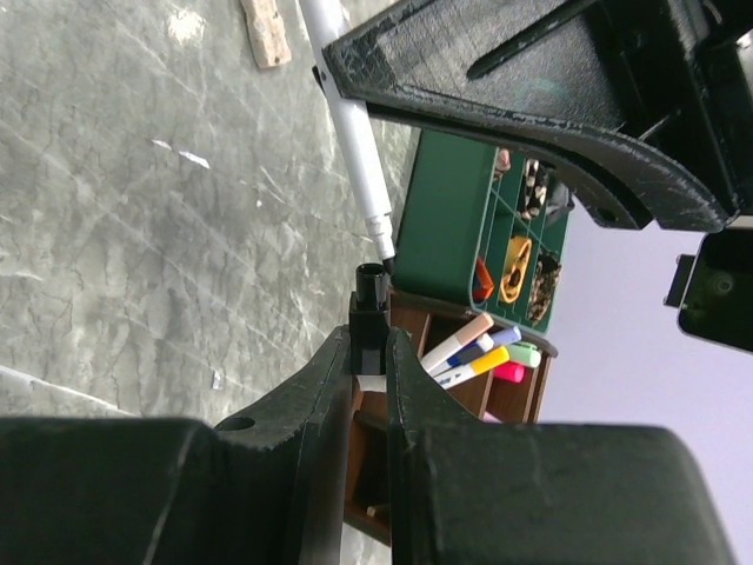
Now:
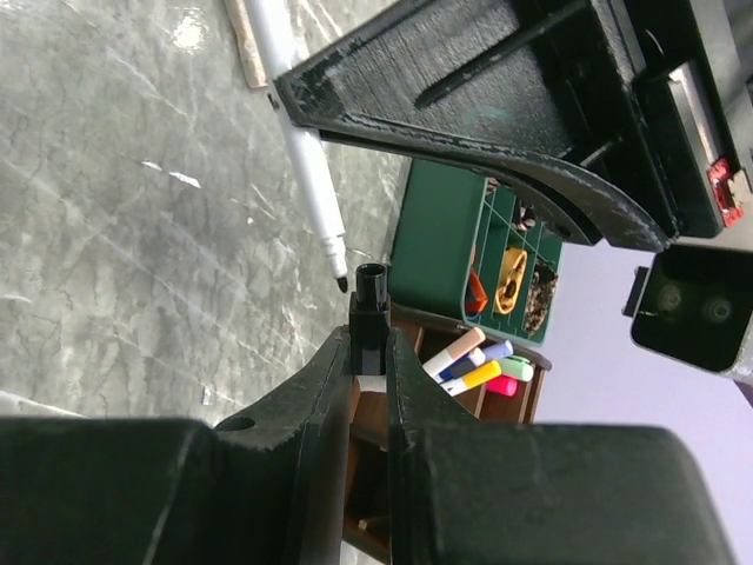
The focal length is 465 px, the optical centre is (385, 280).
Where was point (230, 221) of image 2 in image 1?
[239, 204]
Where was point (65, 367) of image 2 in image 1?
[76, 348]
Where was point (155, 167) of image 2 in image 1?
[165, 146]
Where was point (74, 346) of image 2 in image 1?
[85, 326]
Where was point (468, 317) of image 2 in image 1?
[475, 303]
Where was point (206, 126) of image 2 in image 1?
[215, 106]
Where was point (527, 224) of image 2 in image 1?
[532, 212]
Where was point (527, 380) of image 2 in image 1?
[534, 366]
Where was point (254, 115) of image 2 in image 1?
[263, 97]
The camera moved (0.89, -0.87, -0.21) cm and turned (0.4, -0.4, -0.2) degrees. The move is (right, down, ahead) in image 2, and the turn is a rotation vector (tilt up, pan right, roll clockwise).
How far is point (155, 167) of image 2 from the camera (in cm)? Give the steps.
In image 1: (165, 146)
Lens distortion: small
With the camera's turn undone = (165, 146) rotated by (-0.4, 0.4, 0.2) degrees = (170, 149)
Shift in y = 149 - 167 = -18 px
Pixels from centre = 149 - 280 = -131 px
Depth = (focal length × move down - pixels from centre × move ahead) / shift = (465 × (-0.87) - (-131) × (-0.21)) / (-18) = (-404.55 - 27.51) / (-18) = -432.06 / (-18) = 24.0 cm
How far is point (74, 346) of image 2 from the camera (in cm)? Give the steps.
In image 1: (85, 326)
Lens distortion: small
With the camera's turn undone = (85, 326) rotated by (-0.4, 0.4, 0.2) degrees = (89, 328)
Shift in y = 328 - 346 = -18 px
Pixels from centre = 328 - 280 = 48 px
Depth = (focal length × move down - pixels from centre × move ahead) / shift = (465 × (-0.87) - 48 × (-0.21)) / (-18) = (-404.55 - (-10.08)) / (-18) = -394.47 / (-18) = 21.9 cm
